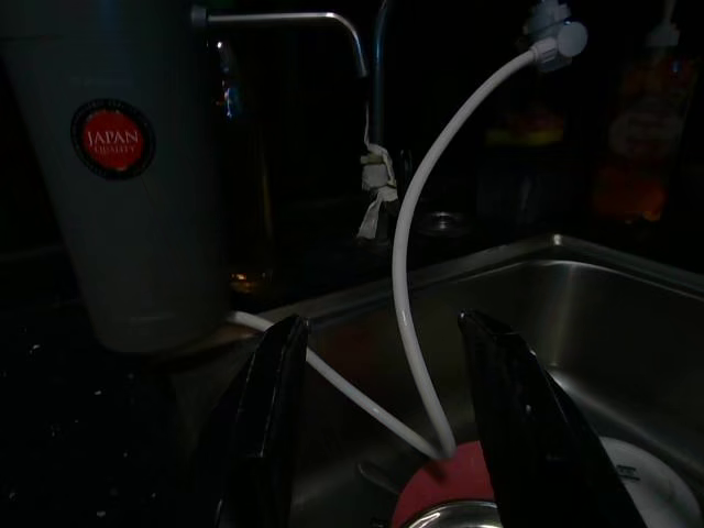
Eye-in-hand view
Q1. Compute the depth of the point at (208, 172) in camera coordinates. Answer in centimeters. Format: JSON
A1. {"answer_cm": 33.6}

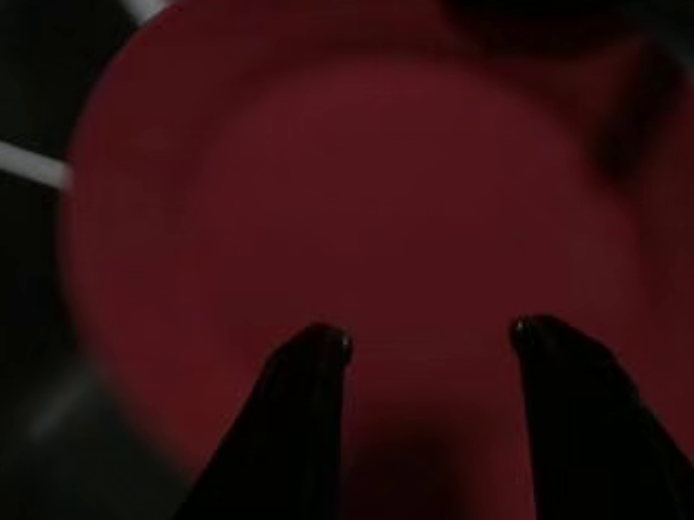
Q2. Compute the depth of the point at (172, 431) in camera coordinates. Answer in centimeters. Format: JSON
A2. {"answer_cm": 25.4}

